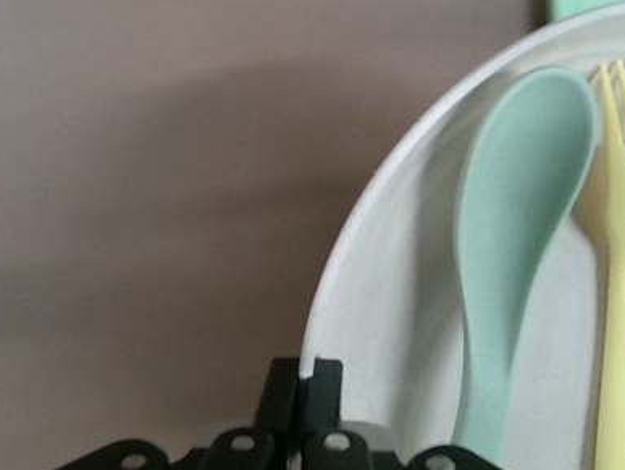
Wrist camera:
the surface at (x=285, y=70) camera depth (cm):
30
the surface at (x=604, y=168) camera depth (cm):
17
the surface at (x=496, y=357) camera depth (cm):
17
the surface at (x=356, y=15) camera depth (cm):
30
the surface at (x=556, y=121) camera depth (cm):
15
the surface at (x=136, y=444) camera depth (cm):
12
